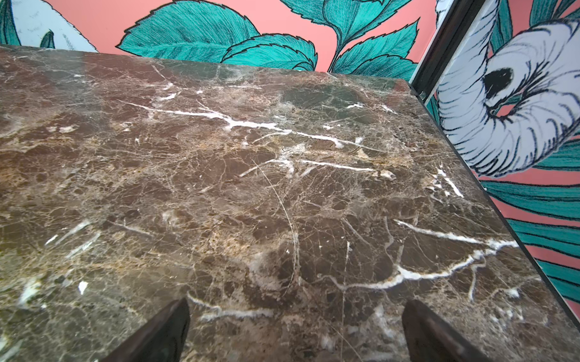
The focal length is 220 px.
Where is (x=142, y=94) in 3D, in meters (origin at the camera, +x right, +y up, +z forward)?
(-0.189, 0.103, 0.281)

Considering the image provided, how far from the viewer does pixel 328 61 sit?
39.4 cm

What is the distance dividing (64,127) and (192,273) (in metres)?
0.22

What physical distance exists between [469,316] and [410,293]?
43 millimetres

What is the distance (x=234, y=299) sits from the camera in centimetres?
14.9

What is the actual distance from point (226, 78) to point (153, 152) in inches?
6.23

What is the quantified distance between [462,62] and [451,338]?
43.7 centimetres

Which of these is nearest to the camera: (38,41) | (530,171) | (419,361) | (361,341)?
(419,361)

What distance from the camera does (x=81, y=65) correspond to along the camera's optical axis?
0.31 meters

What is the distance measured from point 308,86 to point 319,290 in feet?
0.90

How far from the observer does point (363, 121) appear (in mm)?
294

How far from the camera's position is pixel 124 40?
0.36 metres

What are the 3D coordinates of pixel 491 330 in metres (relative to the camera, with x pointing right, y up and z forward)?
(0.146, -0.101, 0.151)

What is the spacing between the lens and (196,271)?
0.518 feet

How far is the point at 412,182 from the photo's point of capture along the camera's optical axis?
0.23m

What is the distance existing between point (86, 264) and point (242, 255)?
0.11m

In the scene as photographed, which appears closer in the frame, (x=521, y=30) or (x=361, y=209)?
(x=361, y=209)

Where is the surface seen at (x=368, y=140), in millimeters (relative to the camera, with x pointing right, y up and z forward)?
(99, 47, 270)

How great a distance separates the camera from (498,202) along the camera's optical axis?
0.29 m

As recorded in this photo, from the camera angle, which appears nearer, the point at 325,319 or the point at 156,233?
the point at 325,319

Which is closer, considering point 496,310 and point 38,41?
point 496,310

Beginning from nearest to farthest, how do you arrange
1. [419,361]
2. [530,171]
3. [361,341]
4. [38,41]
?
[419,361] < [361,341] < [530,171] < [38,41]

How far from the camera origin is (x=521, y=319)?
0.515ft
